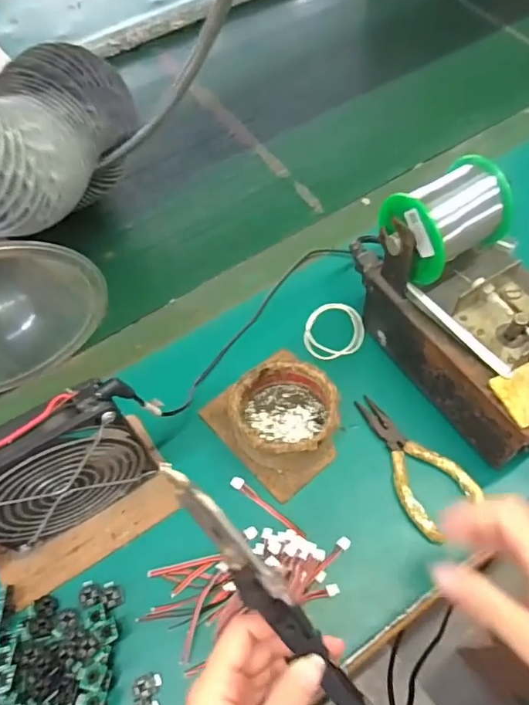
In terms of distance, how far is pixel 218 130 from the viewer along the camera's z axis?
64.2 cm

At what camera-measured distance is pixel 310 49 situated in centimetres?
81.6

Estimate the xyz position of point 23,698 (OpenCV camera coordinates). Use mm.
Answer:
(-151, 218, 294)

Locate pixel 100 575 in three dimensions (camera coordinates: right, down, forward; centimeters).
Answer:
(-12.3, 16.9, 36.0)

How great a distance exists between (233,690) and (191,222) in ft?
1.515

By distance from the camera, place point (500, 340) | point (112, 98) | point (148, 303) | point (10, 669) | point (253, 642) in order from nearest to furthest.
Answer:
1. point (253, 642)
2. point (10, 669)
3. point (500, 340)
4. point (112, 98)
5. point (148, 303)

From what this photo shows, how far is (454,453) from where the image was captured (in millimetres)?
395

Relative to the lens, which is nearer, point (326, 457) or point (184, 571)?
point (184, 571)

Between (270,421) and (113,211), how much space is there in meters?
0.310

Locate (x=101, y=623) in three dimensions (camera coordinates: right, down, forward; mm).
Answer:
(-114, 191, 333)

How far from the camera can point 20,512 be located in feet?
1.066

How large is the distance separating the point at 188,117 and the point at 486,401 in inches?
19.89

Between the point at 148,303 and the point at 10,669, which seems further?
the point at 148,303

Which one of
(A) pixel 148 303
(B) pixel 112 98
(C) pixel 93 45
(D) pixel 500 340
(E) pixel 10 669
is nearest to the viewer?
(E) pixel 10 669

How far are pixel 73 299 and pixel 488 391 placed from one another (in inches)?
13.10

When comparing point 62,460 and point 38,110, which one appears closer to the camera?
point 62,460

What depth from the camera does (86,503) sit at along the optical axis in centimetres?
36.7

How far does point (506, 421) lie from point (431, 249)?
135 millimetres

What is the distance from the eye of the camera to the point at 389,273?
40.0 cm

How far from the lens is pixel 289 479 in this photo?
0.394 metres

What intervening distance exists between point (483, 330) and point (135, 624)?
1.107ft

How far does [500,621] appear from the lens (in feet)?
0.786

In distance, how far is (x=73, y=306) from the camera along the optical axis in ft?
1.415
